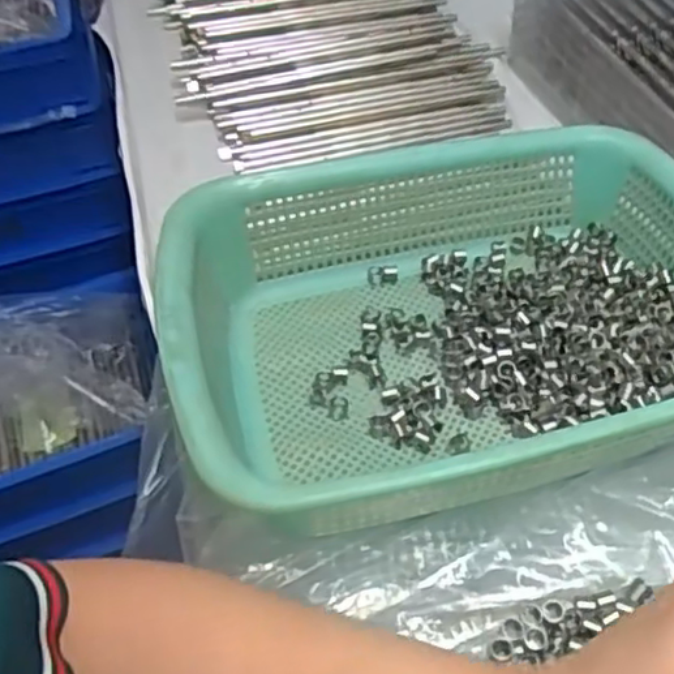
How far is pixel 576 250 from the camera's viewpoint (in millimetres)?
470

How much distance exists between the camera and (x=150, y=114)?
25.85 inches

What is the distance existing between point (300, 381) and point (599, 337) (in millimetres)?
166

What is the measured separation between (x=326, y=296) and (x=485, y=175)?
124 millimetres

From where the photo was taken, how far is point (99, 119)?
3.592 ft

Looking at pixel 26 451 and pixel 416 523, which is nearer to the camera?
pixel 416 523

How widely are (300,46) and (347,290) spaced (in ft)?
0.896

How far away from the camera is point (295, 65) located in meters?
0.623

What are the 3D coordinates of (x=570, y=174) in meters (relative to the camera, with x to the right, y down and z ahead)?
(0.148, -0.104, 0.474)

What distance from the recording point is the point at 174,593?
0.314 m

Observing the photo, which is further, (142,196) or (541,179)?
(142,196)

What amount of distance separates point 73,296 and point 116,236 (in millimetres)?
131

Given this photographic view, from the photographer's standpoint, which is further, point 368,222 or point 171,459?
point 368,222

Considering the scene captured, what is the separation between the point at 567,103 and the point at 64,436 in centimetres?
71.1

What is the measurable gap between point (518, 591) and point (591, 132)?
0.277m

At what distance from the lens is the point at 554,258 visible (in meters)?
0.476

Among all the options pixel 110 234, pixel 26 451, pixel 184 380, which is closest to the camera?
pixel 184 380

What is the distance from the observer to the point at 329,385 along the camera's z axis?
43.4cm

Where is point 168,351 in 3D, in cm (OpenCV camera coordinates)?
(-7.1, 0.6, 35.5)

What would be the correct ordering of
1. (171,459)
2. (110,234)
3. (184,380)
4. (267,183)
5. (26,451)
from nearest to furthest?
1. (184,380)
2. (171,459)
3. (267,183)
4. (26,451)
5. (110,234)

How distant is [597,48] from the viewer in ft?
1.743

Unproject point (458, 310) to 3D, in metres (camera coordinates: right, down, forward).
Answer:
(0.072, -0.016, 0.452)

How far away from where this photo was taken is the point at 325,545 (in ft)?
1.217
